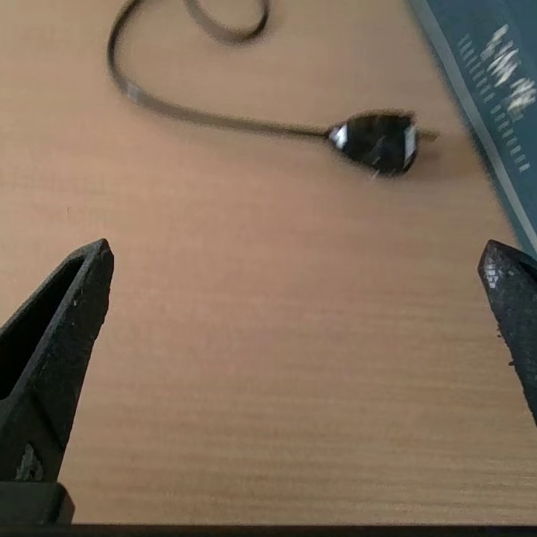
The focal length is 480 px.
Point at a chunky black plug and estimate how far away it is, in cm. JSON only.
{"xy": [378, 136], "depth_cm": 25.8}
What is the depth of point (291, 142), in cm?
27.4
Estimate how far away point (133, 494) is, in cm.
19.4
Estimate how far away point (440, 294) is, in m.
0.250
